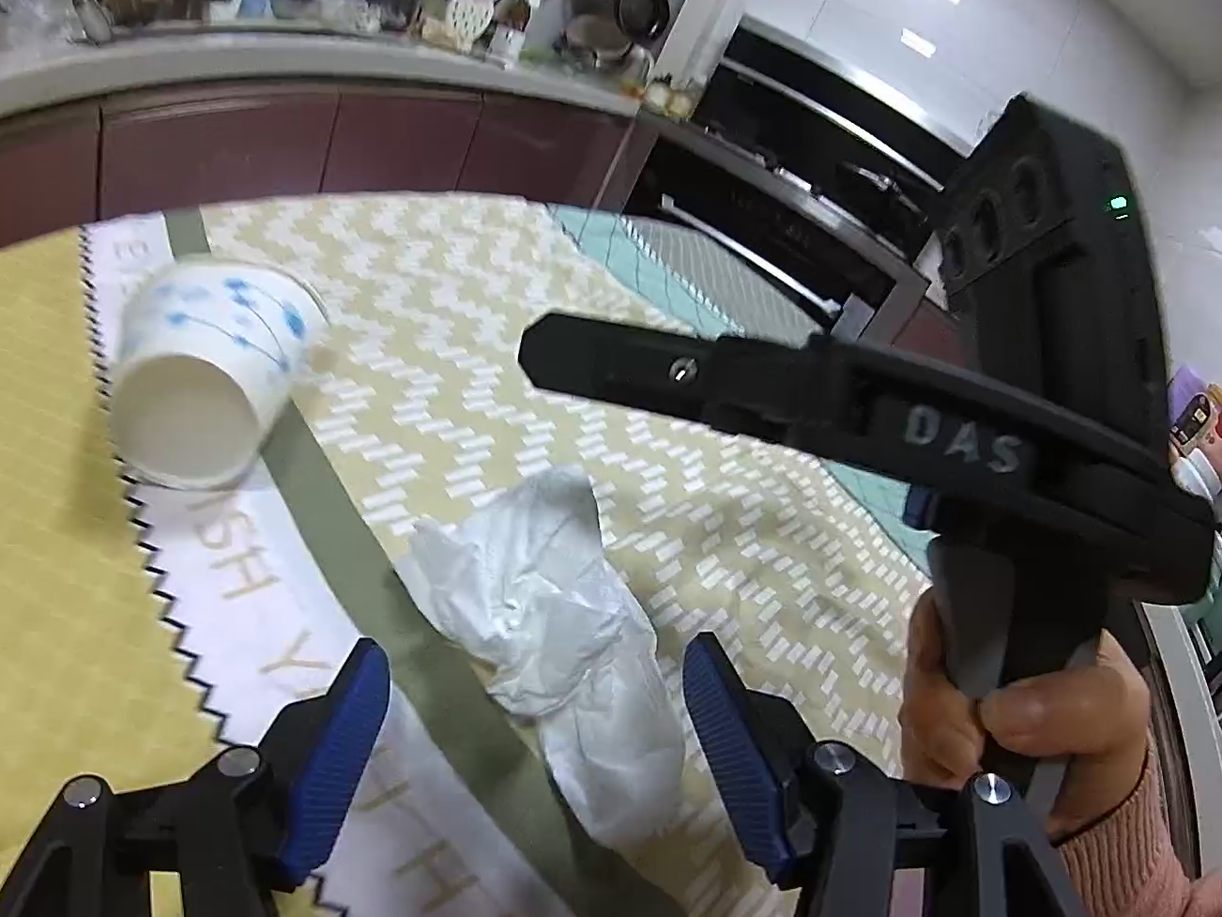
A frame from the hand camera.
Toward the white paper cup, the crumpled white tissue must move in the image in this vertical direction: up.
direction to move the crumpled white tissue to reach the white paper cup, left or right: left
